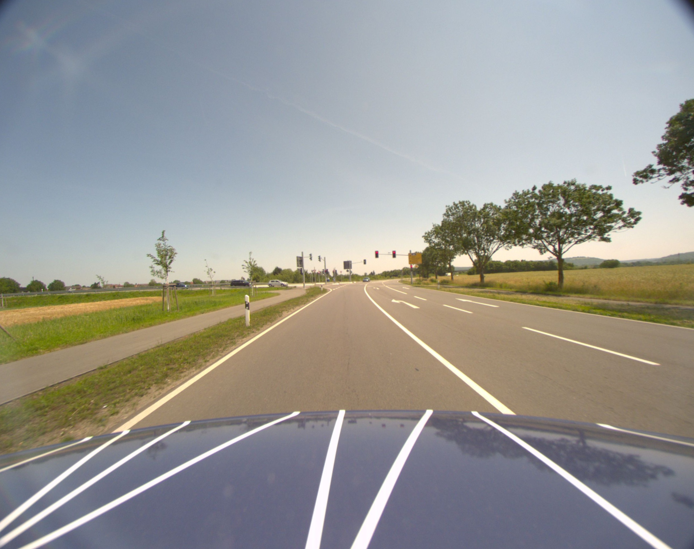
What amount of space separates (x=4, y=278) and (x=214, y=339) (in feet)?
218

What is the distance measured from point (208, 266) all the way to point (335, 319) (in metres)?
30.1

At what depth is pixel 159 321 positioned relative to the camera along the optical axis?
1261cm

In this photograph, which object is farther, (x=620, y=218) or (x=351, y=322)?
(x=620, y=218)

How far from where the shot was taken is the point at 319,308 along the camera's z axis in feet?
46.5

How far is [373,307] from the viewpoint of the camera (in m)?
14.0

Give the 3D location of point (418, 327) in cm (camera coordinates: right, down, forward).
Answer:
(228, 170, 830)

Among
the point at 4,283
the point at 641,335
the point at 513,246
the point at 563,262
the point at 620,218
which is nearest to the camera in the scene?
the point at 641,335

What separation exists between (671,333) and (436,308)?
7278mm

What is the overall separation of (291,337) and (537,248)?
2235cm

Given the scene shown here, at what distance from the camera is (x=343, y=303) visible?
16.1 m

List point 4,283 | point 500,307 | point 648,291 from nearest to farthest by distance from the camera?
point 500,307, point 648,291, point 4,283

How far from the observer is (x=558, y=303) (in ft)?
46.4

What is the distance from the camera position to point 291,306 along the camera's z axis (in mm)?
15377

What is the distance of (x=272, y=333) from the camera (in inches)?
309

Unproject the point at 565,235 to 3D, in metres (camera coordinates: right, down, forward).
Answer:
(18.27, -3.23, 22.09)

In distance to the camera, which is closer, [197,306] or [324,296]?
[197,306]

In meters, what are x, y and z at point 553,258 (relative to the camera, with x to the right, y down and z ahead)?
(17.90, -1.34, 22.90)

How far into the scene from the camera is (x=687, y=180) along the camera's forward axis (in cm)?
1228

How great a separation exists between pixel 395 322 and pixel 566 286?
71.8 ft

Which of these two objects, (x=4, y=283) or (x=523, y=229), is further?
(x=4, y=283)

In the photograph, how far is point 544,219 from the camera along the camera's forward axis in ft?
72.7

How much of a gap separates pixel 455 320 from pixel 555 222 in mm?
16405
